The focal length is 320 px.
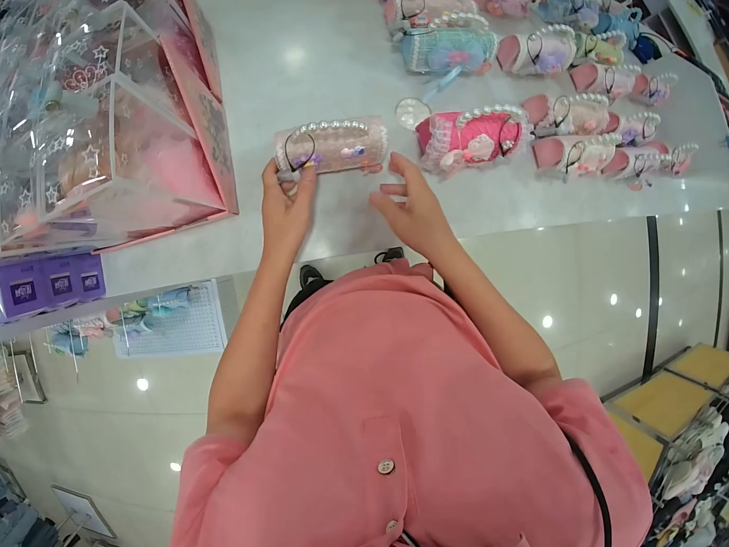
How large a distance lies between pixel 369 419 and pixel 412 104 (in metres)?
0.493

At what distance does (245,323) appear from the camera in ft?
1.278

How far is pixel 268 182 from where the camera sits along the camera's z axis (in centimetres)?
41.1

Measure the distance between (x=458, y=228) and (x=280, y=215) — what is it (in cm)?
29.5

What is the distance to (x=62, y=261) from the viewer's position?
34.4 cm

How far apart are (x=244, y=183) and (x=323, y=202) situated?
0.133 metres

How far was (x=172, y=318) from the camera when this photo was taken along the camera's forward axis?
1.039 metres

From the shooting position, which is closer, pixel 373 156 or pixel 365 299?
pixel 365 299

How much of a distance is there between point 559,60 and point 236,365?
2.452 feet

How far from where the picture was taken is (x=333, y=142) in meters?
0.392

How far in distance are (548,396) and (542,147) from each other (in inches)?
17.10

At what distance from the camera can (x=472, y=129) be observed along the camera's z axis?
382 mm

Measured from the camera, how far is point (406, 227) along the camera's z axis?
0.391m

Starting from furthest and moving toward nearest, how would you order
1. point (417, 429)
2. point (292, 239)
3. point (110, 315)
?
point (110, 315) → point (292, 239) → point (417, 429)

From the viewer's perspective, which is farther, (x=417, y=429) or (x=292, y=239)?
(x=292, y=239)

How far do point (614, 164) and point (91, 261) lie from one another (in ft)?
3.454

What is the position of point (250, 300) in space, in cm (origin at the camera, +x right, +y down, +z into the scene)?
(-14.5, 3.4, 39.5)

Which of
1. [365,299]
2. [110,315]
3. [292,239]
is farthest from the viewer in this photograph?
[110,315]

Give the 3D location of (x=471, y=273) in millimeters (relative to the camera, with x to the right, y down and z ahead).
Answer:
(131, -1, 381)

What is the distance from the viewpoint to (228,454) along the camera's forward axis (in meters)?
0.252

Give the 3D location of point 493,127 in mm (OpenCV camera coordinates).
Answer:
(177, -197, 383)

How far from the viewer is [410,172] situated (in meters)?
0.405
